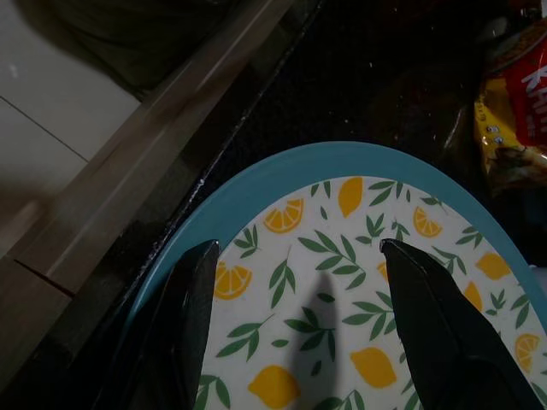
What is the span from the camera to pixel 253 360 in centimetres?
11.3

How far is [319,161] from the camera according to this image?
140 mm

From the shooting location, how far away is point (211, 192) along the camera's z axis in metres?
0.13

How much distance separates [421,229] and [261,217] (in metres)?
0.08

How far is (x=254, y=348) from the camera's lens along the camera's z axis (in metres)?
0.11

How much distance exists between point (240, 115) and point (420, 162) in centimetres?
9.0

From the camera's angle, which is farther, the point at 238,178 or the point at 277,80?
the point at 277,80

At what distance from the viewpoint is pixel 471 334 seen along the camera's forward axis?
69mm

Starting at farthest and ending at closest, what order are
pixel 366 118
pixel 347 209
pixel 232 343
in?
pixel 366 118
pixel 347 209
pixel 232 343

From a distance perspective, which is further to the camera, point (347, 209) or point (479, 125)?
point (479, 125)

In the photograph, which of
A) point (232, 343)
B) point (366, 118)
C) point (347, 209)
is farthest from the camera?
point (366, 118)

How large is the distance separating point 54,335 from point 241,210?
6.5cm

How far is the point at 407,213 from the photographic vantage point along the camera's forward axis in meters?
0.16

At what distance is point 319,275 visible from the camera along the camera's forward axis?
0.13 m

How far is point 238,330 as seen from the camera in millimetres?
113

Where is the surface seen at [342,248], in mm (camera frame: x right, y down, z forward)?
(28, 20, 139)

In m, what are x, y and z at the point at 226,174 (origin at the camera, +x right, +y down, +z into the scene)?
(-0.019, -0.010, 0.139)

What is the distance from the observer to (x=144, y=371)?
0.208 ft

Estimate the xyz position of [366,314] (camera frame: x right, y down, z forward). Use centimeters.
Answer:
(3.7, 4.5, 13.6)

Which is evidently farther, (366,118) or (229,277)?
(366,118)

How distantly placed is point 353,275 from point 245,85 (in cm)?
9.3

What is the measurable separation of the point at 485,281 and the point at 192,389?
0.15 m
